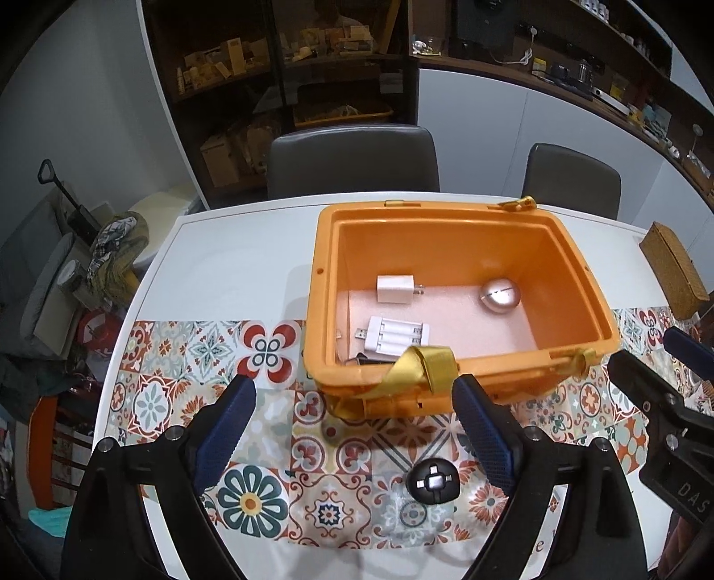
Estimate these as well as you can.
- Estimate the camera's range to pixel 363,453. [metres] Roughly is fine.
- Its depth is about 0.27 metres.
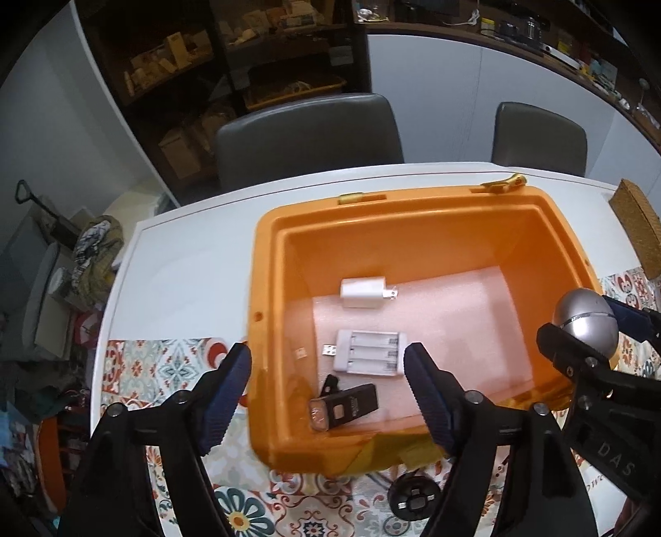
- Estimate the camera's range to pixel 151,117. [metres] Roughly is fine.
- Its depth is about 0.67 metres.
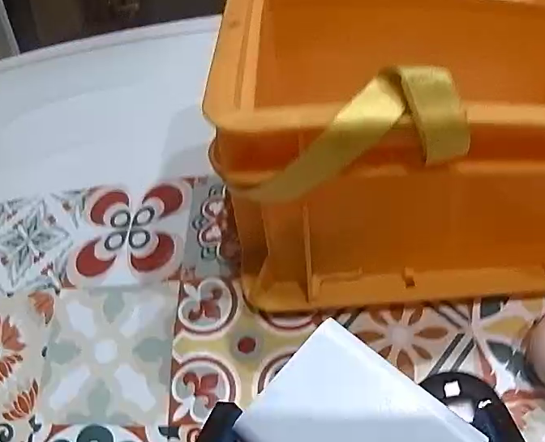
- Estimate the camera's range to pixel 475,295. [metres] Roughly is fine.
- Its depth is about 0.28 metres.
